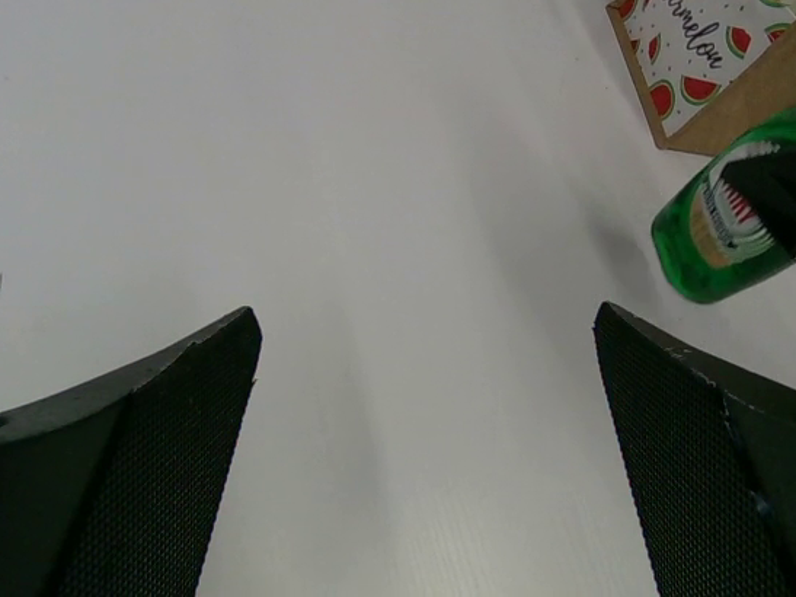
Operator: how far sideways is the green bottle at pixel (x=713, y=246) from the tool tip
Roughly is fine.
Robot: 7 in right
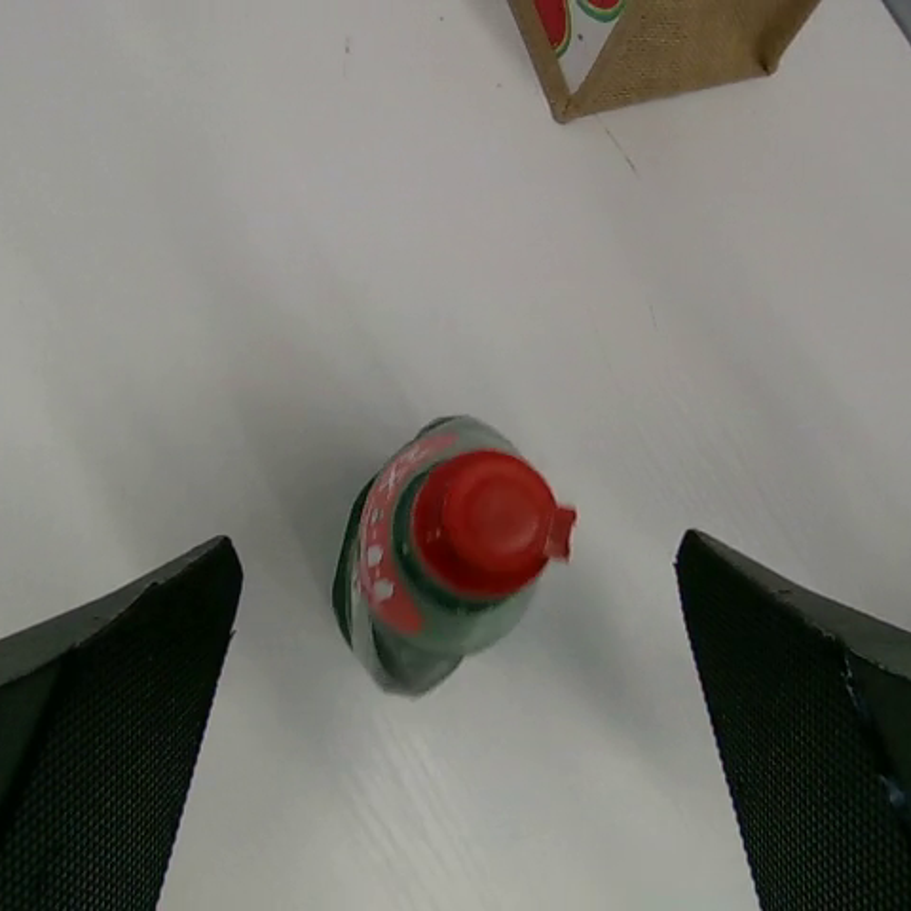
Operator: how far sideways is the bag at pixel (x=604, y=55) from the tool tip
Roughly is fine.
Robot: 3 in right
